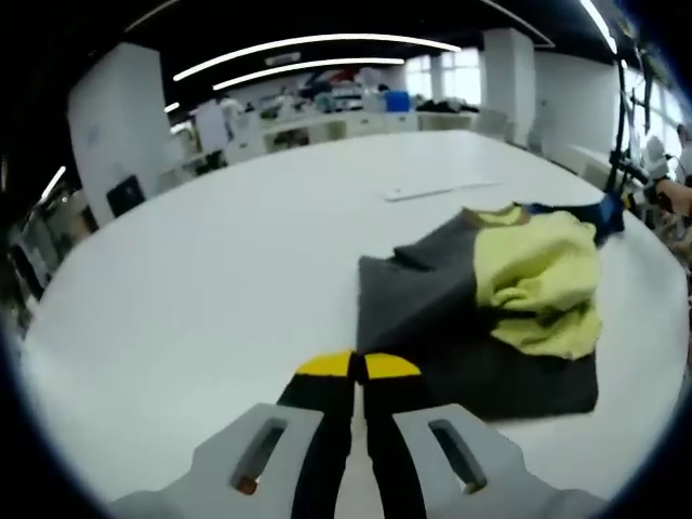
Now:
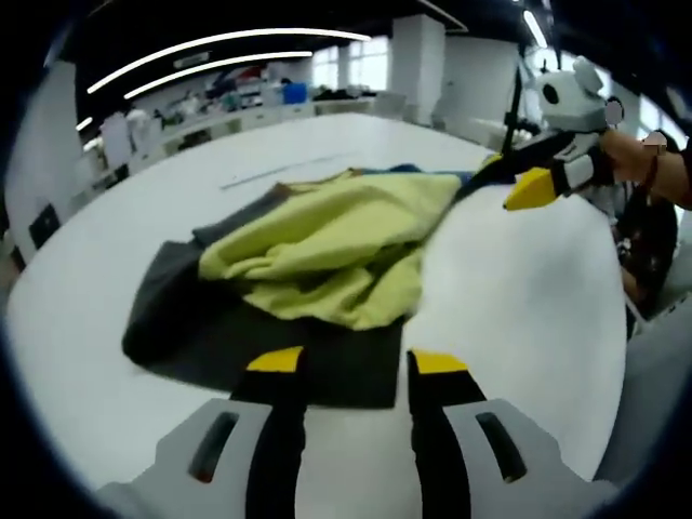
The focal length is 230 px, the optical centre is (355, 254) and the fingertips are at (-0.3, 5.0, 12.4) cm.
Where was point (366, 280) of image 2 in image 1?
[577, 318]
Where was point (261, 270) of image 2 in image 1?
[521, 302]
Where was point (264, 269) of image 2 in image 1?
[524, 302]
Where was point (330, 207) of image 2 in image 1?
[554, 248]
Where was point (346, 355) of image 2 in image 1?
[566, 379]
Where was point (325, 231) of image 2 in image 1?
[554, 271]
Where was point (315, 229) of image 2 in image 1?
[545, 267]
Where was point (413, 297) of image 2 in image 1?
[598, 332]
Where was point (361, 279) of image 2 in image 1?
[575, 318]
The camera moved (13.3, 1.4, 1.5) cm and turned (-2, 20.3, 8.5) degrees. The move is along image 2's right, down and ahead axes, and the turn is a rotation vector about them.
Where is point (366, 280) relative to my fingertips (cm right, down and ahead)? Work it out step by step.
Same point in image 1: (577, 318)
Lens distortion: too large to triangulate
Depth ≈ 15.9 cm
Right of the camera = (x - centre x) · depth / focal length = (366 - 355) · 15.9 / 230 = 0.8 cm
Down from the camera = (y - centre y) · depth / focal length = (280 - 254) · 15.9 / 230 = 1.8 cm
From the fingertips = (right, down, depth) - fingertips = (0.8, 1.8, 15.9) - (-0.3, 5.0, 12.4) = (1.1, -3.2, 3.5) cm
Is that point where the fingertips would close? no
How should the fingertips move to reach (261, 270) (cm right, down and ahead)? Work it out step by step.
Same point in image 1: (521, 302)
Lens distortion: too large to triangulate
Depth ≈ 15.0 cm
Right of the camera ≈ -6.5 cm
Down from the camera ≈ 1.1 cm
From the fingertips = (right, down, depth) - fingertips = (-6.5, 1.1, 15.0) - (-0.3, 5.0, 12.4) = (-6.2, -3.9, 2.6) cm
Is that point where the fingertips would close? no
